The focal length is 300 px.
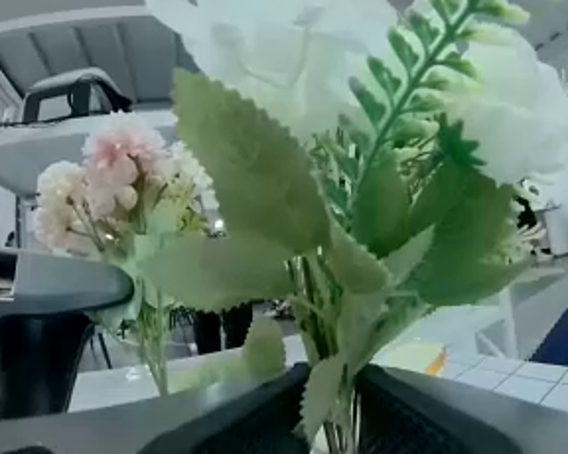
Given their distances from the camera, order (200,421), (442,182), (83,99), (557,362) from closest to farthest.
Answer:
(200,421), (442,182), (557,362), (83,99)

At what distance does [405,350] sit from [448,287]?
0.444m

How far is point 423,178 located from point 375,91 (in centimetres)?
3.3

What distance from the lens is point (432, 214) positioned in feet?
0.295

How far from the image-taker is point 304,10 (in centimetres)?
9.3

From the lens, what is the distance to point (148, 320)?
209 millimetres

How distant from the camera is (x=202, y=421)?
68mm

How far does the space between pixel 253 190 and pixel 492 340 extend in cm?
154.8

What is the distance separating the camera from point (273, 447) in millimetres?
80

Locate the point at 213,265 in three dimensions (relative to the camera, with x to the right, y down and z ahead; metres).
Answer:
(-0.023, 0.013, 0.099)

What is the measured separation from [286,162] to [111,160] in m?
0.173

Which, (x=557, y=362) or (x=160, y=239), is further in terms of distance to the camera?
(x=557, y=362)

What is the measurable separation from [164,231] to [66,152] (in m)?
0.933

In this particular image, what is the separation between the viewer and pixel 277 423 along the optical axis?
8.2cm

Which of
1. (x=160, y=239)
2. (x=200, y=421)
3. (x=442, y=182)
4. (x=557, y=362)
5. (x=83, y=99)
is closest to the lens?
(x=200, y=421)

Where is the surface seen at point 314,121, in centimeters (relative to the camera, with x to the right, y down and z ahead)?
(1.0, -3.6, 9.7)

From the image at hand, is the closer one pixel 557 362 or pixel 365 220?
pixel 365 220

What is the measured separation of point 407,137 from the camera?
0.293 feet

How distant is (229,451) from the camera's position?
0.217 feet

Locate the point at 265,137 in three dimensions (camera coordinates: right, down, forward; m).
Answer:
(-0.006, -0.027, 0.089)

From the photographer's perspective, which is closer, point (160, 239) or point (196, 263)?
point (196, 263)

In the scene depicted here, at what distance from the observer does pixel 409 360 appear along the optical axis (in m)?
0.417

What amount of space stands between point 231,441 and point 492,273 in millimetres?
96
